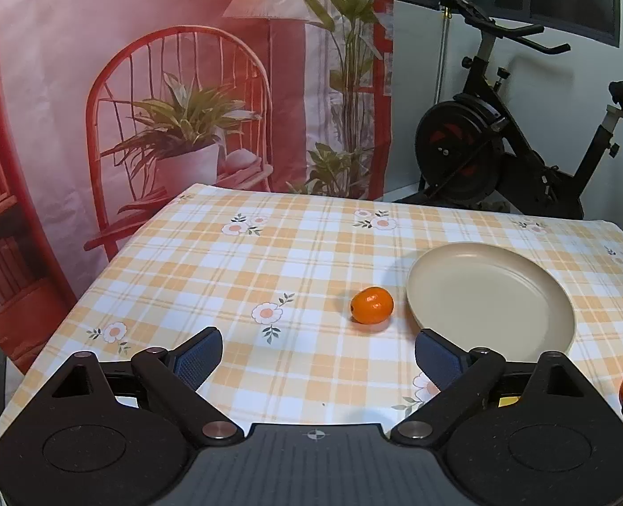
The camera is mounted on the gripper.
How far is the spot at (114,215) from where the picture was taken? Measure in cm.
Around 53.9 centimeters.
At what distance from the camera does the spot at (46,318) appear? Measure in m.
Around 0.476 meters.
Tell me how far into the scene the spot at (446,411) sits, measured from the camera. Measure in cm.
Around 6.5 centimeters.
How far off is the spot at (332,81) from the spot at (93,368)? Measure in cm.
Around 86.9 centimeters.
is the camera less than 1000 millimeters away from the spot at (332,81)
Yes.
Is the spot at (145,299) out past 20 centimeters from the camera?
Yes.
